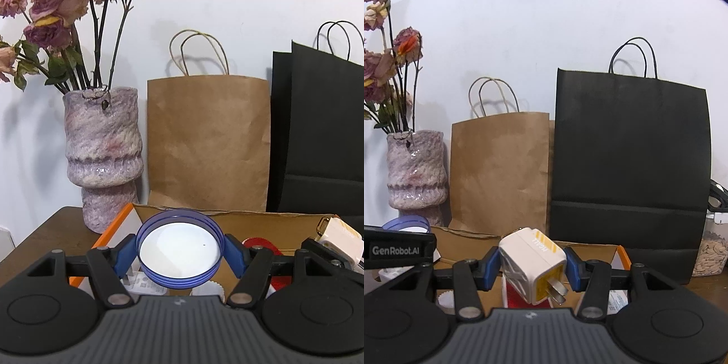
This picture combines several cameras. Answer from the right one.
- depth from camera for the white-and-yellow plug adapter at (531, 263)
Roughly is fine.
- 12 centimeters.
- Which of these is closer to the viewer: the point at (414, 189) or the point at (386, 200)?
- The point at (414, 189).
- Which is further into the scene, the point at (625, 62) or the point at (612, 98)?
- The point at (625, 62).
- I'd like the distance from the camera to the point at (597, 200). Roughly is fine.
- 28 centimeters.
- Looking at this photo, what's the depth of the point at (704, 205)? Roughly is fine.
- 25 centimeters.
